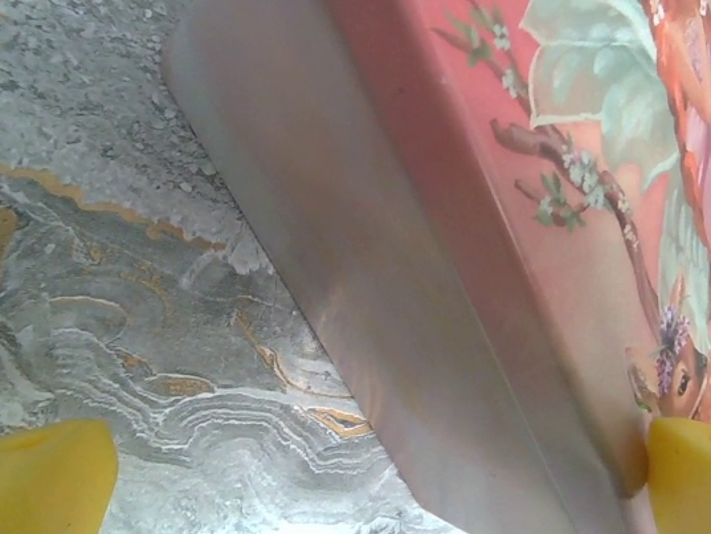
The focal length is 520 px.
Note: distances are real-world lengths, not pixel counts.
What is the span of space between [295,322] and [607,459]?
89 mm

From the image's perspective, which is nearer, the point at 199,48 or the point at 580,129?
the point at 580,129

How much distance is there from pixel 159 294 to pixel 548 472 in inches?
3.60

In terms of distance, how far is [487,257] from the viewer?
68 mm

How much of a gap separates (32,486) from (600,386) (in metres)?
0.082

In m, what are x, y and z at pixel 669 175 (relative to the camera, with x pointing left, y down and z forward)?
(-0.056, -0.016, 0.091)

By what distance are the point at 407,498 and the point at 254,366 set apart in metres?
0.076

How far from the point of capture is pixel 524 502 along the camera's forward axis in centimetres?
10.1

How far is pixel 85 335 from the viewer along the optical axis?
0.376ft

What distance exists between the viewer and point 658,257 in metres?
0.088

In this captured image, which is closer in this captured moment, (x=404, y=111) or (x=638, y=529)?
(x=404, y=111)

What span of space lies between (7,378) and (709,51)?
158mm

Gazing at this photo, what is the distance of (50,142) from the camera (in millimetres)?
109

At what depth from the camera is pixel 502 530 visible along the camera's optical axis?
0.388 feet

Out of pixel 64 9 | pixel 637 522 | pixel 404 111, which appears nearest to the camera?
pixel 404 111

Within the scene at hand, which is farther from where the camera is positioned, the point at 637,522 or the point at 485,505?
the point at 485,505

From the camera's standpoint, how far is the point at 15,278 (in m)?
0.106

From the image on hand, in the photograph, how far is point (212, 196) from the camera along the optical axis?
0.131 meters

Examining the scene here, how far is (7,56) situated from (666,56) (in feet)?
0.417

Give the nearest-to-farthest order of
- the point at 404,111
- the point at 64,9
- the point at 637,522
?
the point at 404,111, the point at 637,522, the point at 64,9

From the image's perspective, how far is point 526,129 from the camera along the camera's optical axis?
6.6 centimetres

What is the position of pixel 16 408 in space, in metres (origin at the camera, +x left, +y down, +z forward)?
(0.070, 0.029, 0.107)

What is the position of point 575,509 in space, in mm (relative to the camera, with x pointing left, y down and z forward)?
(-37, 41, 89)
